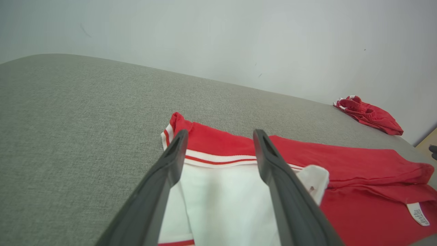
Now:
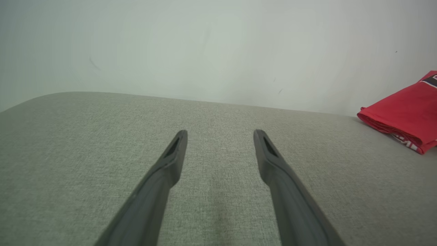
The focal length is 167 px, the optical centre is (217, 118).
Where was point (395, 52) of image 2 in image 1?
[363, 50]
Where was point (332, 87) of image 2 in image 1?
[305, 76]
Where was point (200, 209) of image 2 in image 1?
hidden
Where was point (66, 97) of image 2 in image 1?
[62, 57]
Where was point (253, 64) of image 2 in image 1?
[237, 47]
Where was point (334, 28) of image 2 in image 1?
[312, 22]
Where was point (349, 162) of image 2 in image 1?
[299, 127]
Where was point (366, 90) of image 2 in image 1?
[335, 81]
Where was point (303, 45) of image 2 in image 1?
[283, 34]
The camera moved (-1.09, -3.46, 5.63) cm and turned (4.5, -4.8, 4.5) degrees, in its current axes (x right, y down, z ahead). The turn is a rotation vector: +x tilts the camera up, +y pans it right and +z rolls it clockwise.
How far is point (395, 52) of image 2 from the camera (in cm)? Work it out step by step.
Same point in image 1: (363, 50)
Lens distortion: too large to triangulate
Estimated depth: about 51.6 cm
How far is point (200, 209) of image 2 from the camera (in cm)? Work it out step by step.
Same point in image 1: hidden, so can't triangulate
Estimated depth: about 14.3 cm
